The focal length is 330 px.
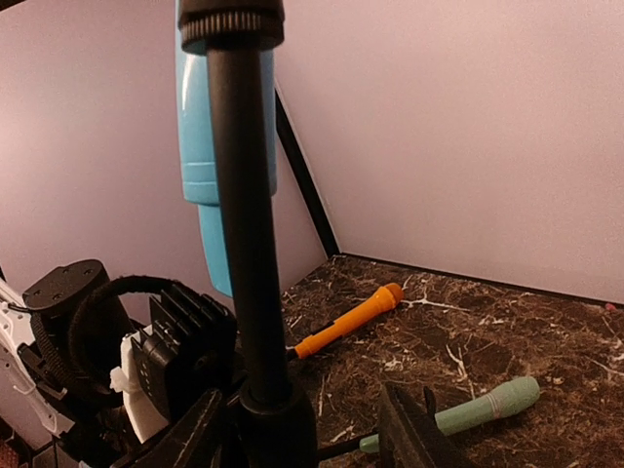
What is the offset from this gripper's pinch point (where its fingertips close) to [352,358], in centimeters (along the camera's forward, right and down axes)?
(45.6, 8.5, 16.2)

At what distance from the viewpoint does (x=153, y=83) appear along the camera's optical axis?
651 mm

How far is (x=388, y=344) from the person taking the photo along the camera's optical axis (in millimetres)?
547

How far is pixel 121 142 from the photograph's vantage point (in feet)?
2.06

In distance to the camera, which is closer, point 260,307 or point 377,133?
point 260,307

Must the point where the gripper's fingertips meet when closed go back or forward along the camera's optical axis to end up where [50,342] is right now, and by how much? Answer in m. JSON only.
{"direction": "forward", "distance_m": 0.041}

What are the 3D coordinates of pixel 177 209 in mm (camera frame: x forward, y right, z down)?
(721, -283, -59)

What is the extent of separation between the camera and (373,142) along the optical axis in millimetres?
670

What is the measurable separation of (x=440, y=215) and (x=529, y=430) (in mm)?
433

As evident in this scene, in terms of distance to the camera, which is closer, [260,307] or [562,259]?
[260,307]

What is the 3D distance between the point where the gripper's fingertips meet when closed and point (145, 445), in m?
0.10

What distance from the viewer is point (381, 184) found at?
2.344 feet

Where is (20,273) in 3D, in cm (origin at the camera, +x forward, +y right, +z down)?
(51.5, -58.0, 7.9)

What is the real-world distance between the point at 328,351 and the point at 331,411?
0.463ft

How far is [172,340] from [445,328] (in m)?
0.53

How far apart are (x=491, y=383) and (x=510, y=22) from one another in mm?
508

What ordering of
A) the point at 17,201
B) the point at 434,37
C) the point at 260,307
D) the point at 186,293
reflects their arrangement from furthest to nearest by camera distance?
the point at 17,201, the point at 434,37, the point at 186,293, the point at 260,307

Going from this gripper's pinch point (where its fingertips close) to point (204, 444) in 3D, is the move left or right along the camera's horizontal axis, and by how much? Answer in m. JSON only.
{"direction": "left", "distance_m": 0.026}

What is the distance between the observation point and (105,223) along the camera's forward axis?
0.62 m

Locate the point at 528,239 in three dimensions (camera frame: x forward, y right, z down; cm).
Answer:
(49.0, 39.2, 0.7)

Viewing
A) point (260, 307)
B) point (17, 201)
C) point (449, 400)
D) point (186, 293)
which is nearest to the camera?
point (260, 307)

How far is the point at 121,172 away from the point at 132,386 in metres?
0.63

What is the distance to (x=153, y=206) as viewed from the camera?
27.04 inches

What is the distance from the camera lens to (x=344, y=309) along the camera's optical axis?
68.9cm

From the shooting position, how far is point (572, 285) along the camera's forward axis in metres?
0.45

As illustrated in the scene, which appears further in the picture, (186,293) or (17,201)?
(17,201)

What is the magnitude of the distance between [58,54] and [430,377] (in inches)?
36.69
